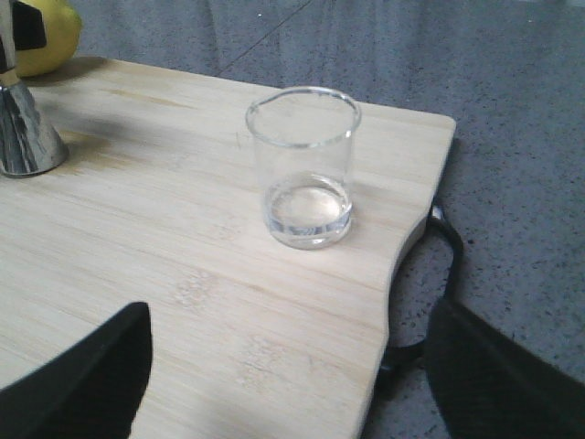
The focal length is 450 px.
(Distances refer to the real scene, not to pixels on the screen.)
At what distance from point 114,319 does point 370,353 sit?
3.96 inches

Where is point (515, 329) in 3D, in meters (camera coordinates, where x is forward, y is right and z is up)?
(0.195, 0.095, -0.052)

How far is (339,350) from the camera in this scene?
6.68 inches

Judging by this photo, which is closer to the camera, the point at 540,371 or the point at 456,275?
the point at 540,371

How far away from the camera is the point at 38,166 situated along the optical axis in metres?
0.259

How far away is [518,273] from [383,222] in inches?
2.71

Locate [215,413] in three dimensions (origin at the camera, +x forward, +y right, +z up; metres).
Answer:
(0.154, -0.028, -0.070)

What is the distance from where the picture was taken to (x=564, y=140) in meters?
0.303

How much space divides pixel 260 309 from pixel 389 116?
17.2cm

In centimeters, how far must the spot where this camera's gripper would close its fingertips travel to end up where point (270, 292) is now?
7.6

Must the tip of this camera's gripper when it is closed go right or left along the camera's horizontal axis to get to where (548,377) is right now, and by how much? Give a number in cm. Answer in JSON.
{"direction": "right", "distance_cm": 4.3}

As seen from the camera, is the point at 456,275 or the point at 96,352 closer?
the point at 96,352

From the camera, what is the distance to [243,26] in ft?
1.611

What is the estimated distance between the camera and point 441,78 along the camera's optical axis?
1.244ft

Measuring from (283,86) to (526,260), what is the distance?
0.778ft

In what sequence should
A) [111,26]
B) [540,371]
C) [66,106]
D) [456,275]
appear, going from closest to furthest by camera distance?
1. [540,371]
2. [456,275]
3. [66,106]
4. [111,26]

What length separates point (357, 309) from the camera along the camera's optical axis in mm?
183

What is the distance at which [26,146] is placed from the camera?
253mm

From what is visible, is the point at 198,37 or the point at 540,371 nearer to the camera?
the point at 540,371

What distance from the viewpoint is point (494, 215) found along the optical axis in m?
0.249

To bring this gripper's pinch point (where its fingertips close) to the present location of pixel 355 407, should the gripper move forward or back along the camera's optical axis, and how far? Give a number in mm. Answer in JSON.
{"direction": "forward", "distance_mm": 36}

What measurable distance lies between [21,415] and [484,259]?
0.208 metres

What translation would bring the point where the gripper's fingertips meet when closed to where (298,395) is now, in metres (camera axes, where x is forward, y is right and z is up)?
(0.040, 0.000, -0.033)

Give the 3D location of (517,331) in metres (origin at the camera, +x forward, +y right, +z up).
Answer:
(0.194, 0.095, -0.052)

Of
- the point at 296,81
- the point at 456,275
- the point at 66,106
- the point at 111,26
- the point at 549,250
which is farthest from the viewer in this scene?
the point at 111,26

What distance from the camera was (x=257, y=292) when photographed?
19.3 centimetres

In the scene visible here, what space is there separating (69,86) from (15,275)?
19.7 centimetres
